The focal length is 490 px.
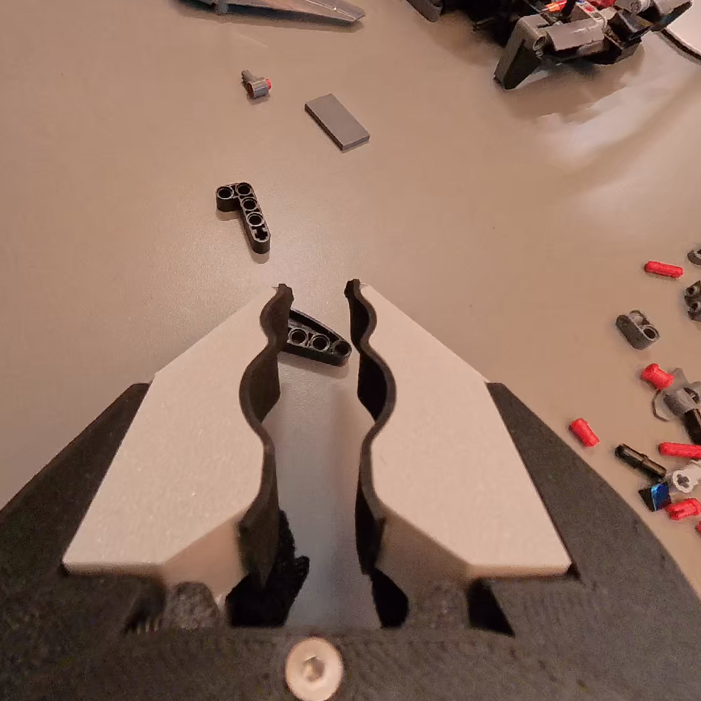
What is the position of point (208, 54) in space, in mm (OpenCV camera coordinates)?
(-72, -150, 235)

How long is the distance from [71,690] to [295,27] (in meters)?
0.294

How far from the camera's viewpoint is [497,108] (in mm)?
255

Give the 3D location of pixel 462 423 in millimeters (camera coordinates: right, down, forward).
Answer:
(19, 12, 87)

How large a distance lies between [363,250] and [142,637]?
0.557ft

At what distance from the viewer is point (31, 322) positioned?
0.539 feet

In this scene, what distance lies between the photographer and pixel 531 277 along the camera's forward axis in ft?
0.696

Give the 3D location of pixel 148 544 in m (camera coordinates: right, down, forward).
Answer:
(-0.027, 0.026, 0.064)

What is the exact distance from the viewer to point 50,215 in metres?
0.183

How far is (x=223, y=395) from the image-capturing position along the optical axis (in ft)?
0.293

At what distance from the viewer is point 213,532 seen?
0.066 m

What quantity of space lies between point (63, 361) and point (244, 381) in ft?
0.340

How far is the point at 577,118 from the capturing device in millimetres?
262

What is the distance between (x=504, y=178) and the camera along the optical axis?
0.769 feet

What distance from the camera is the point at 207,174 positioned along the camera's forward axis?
0.671 ft

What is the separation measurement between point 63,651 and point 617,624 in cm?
6.4
